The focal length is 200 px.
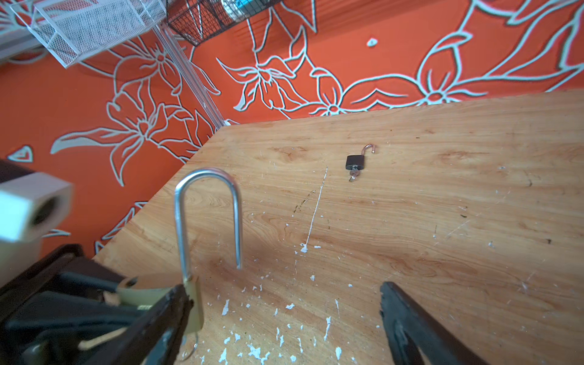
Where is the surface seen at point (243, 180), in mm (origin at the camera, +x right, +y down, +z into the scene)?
(-104, 10, 514)

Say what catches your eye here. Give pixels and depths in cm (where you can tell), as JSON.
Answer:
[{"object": "silver key", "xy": [353, 175], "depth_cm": 37.6}, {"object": "shackle", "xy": [209, 173]}, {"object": "thin wire ring", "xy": [190, 349]}]

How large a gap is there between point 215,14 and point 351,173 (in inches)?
19.64

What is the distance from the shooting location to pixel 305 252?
313mm

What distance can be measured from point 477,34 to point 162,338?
1.797 ft

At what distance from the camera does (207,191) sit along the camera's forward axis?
0.545m

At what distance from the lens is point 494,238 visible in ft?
0.760

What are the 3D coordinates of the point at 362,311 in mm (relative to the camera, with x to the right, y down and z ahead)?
(89, 145, 234)

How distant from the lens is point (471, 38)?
0.358m

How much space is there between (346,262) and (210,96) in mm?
762

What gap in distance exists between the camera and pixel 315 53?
50.5 centimetres

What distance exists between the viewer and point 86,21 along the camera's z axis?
0.487 meters

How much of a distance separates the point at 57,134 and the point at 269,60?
1.872ft

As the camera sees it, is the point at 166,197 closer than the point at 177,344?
No

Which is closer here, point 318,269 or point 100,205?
point 318,269

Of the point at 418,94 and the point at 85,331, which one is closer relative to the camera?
the point at 85,331

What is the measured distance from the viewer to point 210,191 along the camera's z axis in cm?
53.5

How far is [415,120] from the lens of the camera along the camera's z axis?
0.414 metres
